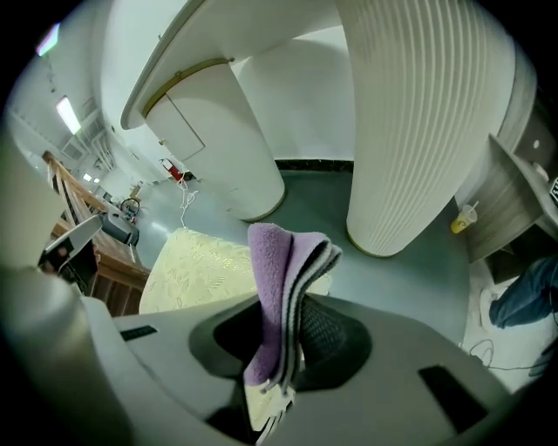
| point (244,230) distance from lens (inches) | 30.7 |
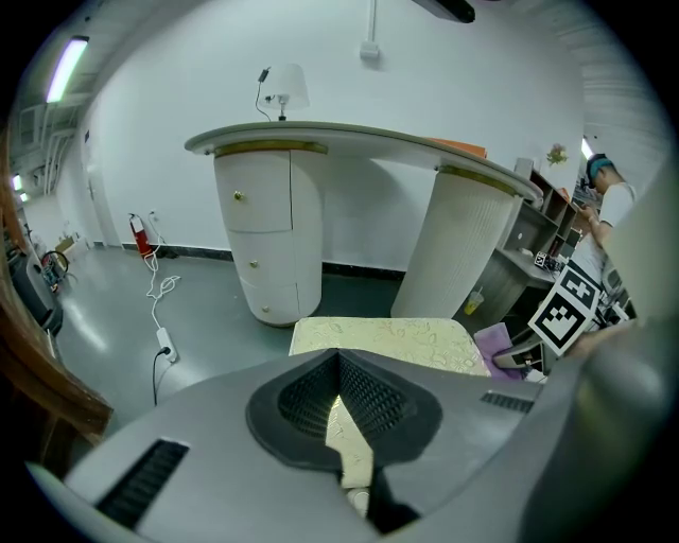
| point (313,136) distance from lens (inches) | 11.3 |
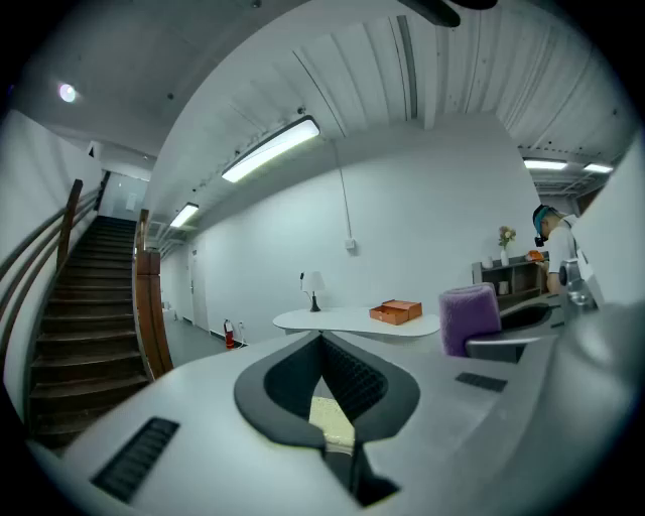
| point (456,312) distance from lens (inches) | 4.3 |
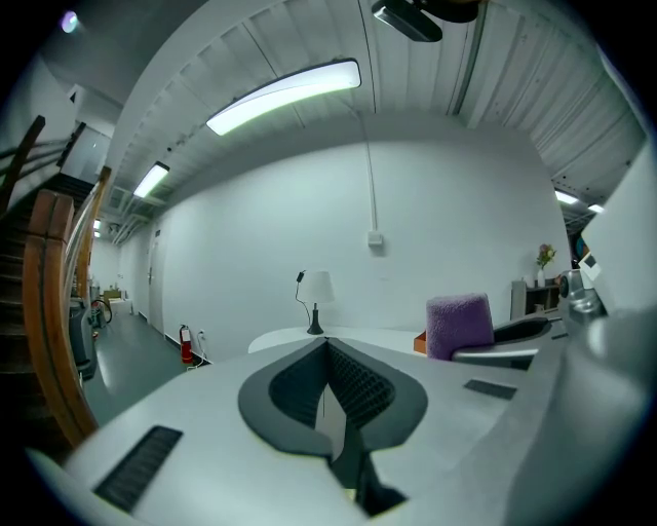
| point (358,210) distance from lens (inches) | 40.9 |
